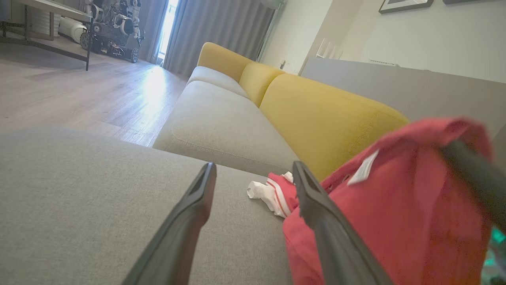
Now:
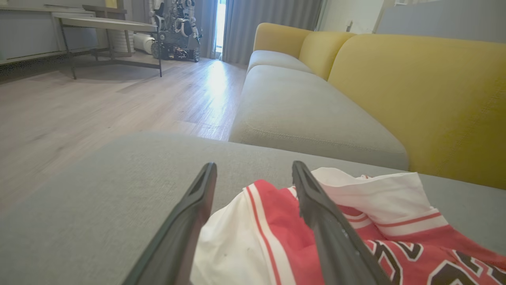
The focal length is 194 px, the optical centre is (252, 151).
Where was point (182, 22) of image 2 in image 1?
[124, 19]
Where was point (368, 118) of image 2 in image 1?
[282, 142]
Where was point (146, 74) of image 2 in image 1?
[68, 64]
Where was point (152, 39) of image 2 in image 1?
[84, 28]
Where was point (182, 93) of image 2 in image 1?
[110, 93]
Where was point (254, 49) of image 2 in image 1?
[198, 64]
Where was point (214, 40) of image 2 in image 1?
[157, 45]
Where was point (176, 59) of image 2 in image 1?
[109, 55]
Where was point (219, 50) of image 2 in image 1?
[162, 56]
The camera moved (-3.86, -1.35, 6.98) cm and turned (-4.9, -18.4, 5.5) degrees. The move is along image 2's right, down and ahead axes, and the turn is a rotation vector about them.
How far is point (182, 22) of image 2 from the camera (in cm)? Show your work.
In image 1: (124, 19)
Lens distortion: too large to triangulate
Estimated depth: about 276.4 cm
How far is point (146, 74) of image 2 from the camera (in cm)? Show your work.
In image 1: (68, 64)
Lens distortion: too large to triangulate
Estimated depth: about 197.0 cm
